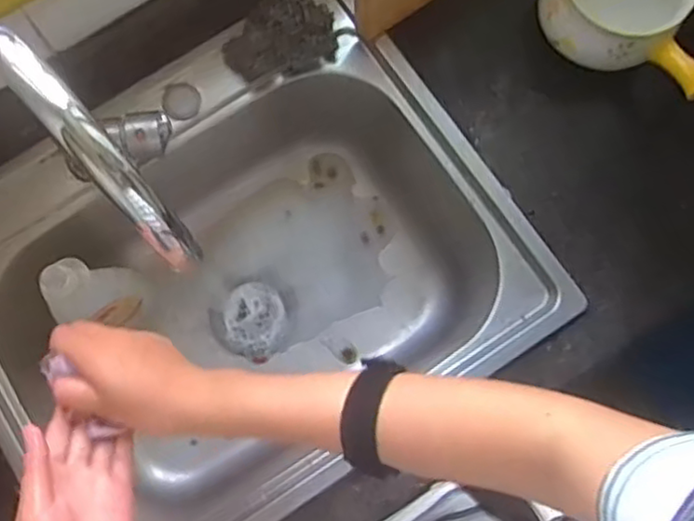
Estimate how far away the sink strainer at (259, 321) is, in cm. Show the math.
Endpoints: (255, 280), (255, 361)
Physical span ≈ 10.0 cm
Span in pixels = 361 - 280 = 81 px
Focal length ≈ 680 px
Depth = focal length × physical span / span in pixels = 680 × 10.0 / 81 = 84.0 cm
